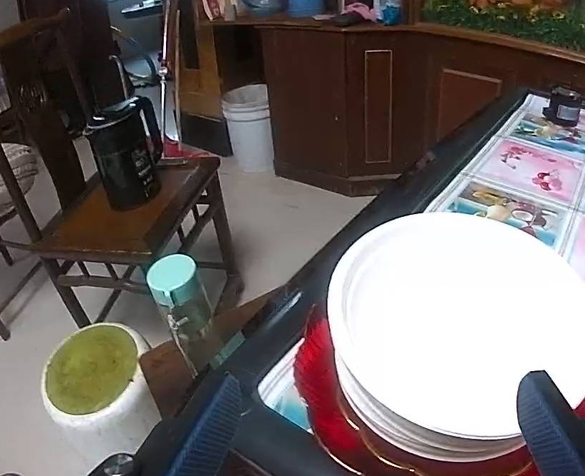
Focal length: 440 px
1. The black kettle near column 125, row 153 — depth in meters? Format: JSON
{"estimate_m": 0.995}
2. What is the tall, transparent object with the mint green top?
A clear bottle.
3. Straight-line distance, the surface at column 472, row 384 to the wooden chair near column 127, row 232 in meters? Format: JSON
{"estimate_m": 0.907}
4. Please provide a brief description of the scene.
A stack of white plates rests on a dark-edged table with a colourful printed covering, while a wooden chair holding a black kettle stands nearby in a room with brown wooden cabinetry.
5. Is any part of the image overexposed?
Yes, the round white surface in the foreground is so bright that it shows almost no detail.
